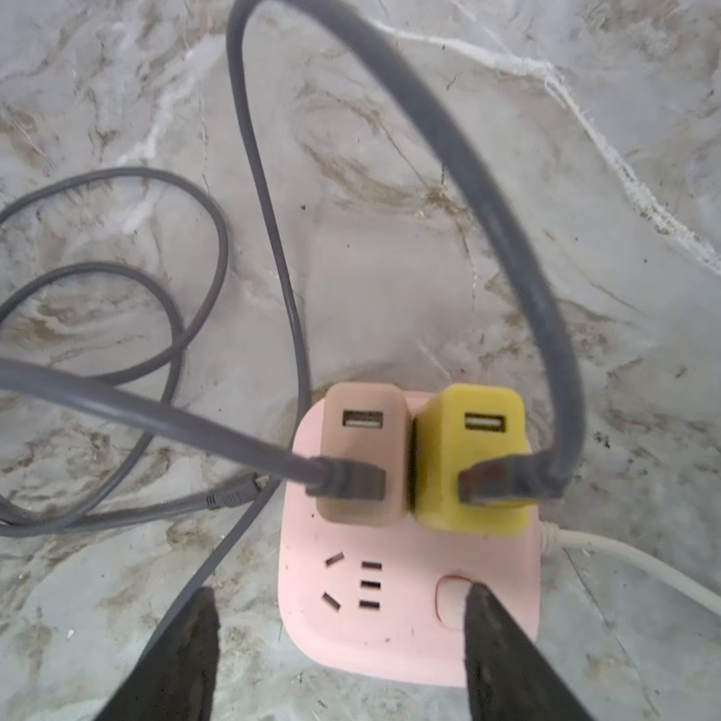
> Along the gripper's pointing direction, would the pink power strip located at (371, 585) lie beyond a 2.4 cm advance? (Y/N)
Y.
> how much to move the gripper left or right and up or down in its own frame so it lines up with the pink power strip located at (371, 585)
Right by 1.0 cm; down by 5.5 cm.
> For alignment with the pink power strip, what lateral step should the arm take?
Right by 1.0 cm.
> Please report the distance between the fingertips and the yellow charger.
6.0 cm.
